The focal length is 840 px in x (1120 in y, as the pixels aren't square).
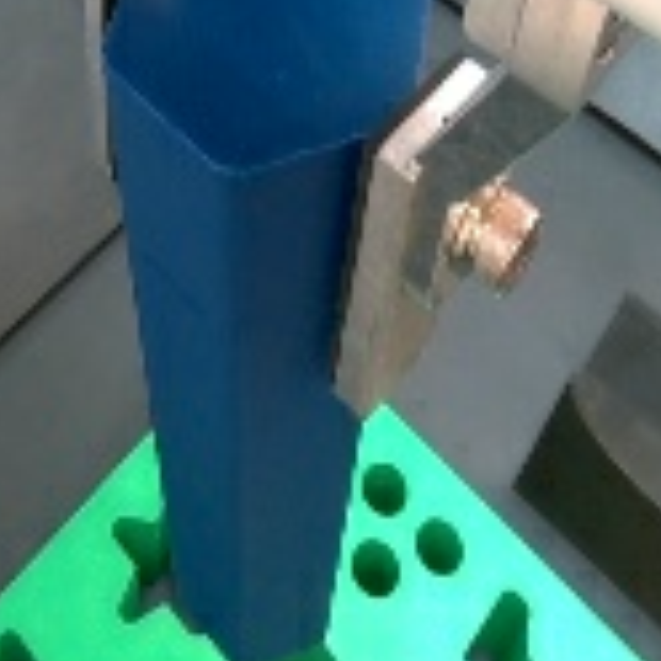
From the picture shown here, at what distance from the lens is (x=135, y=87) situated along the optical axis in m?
0.129

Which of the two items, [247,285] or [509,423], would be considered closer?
[247,285]

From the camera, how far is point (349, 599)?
368mm

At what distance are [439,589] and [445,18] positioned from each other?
0.373 m

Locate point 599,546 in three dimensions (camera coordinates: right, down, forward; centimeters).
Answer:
(13.5, 8.3, 44.6)

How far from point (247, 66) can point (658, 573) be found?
0.361 meters

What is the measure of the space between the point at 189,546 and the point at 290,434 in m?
0.056

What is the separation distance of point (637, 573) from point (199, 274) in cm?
35.7

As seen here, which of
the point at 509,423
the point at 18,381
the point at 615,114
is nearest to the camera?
the point at 18,381

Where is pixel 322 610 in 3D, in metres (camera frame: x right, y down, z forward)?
(-0.003, 0.062, 0.247)

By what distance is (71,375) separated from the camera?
45.4 cm

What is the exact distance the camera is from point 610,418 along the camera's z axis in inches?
19.45

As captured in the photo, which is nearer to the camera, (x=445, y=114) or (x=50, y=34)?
(x=445, y=114)

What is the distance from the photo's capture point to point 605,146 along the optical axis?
2.005 feet

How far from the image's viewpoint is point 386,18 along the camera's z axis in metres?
0.140

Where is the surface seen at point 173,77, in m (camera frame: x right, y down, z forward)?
(-0.025, -0.030, 0.131)

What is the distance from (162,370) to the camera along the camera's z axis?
0.566ft

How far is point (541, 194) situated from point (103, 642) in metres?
0.371

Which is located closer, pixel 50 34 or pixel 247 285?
pixel 247 285

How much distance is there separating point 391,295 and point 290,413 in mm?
40

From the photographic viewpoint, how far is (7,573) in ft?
1.294

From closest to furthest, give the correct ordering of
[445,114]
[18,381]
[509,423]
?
[445,114], [18,381], [509,423]

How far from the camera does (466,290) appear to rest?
0.531 meters
